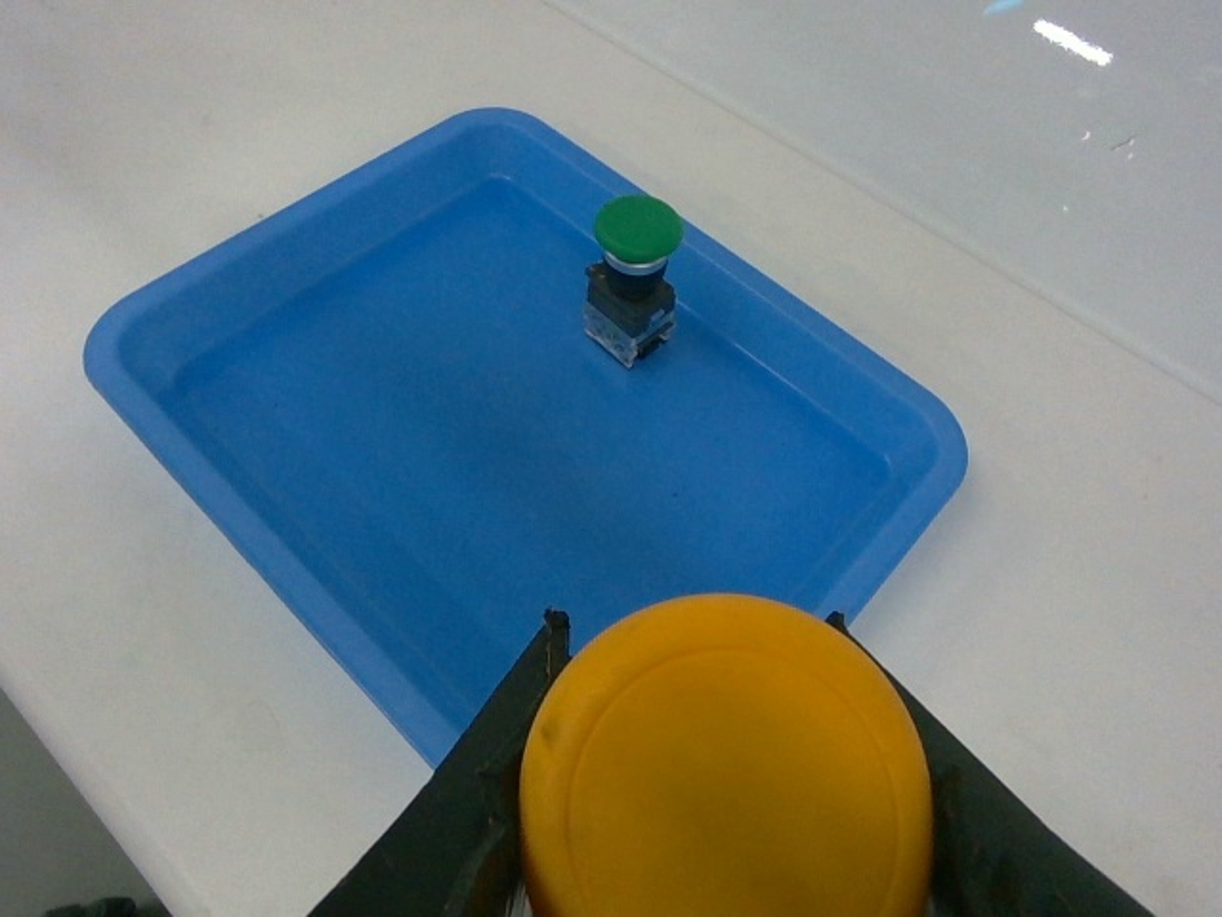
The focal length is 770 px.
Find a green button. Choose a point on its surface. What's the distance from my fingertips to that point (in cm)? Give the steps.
Where the fingertips would meet: at (693, 645), depth ≈ 10.1 cm
Green button: at (638, 228), depth ≈ 32.1 cm
Ahead = object depth - fingertip depth = 32.1 - 10.1 = 22.0 cm
Right of the fingertips ≈ -0.4 cm
Down from the fingertips ≈ -12.6 cm
Total distance = √(ahead² + right² + down²) = √(22.0² + (-0.4)² + (-12.6)²) = 25.4 cm
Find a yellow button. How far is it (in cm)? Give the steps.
Location: (722, 763)
Edge pixels: (526, 755), (923, 755)
Apparent size = 923 - 526 = 397 px
Actual size ≈ 3.7 cm
Distance = focal length × actual size / apparent size = 770 × 3.7 / 397 = 7.2 cm
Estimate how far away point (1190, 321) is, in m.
0.407
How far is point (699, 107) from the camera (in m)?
0.493
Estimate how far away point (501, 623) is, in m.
0.307
